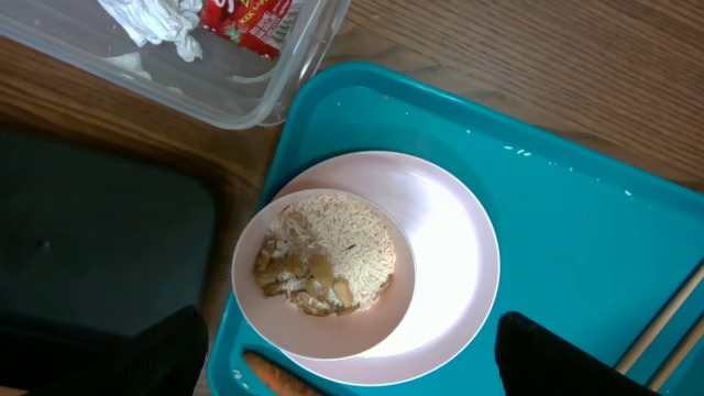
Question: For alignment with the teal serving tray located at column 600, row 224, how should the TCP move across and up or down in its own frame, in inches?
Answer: right 7.8 inches, then down 2.8 inches

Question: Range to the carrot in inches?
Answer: approx. 11.4 inches

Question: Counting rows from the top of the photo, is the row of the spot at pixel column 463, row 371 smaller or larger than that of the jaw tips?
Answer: larger

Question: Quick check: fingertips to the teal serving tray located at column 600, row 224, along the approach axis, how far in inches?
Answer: approx. 6.9 inches

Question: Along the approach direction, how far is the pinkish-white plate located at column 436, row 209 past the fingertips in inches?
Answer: approx. 6.6 inches

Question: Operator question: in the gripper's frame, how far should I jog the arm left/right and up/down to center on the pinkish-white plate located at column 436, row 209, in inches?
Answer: right 2.5 inches, then down 2.1 inches

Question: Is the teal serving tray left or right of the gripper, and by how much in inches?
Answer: right 7.8 inches

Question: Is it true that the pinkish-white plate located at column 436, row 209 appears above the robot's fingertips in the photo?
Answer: yes

